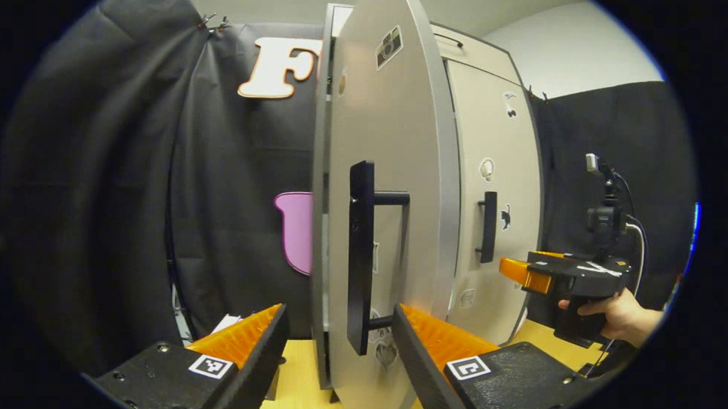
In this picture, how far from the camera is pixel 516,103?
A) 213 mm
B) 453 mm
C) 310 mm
B) 453 mm
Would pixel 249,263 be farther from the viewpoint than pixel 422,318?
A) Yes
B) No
A) Yes
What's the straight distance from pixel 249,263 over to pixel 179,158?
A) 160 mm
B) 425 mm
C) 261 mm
B) 425 mm
